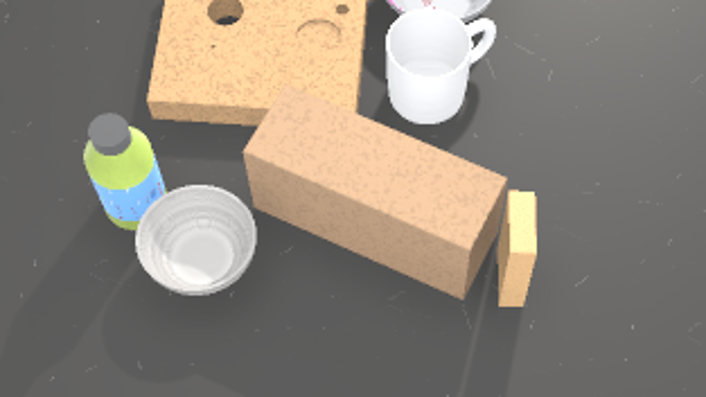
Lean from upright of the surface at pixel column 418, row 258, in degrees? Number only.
0
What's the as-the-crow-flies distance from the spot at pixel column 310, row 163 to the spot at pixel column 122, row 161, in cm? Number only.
14.3
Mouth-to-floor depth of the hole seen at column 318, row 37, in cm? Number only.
0.4
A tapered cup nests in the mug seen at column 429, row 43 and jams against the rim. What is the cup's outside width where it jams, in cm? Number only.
6.8
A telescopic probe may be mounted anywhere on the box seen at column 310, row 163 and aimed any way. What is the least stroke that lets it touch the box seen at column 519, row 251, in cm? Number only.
0.6
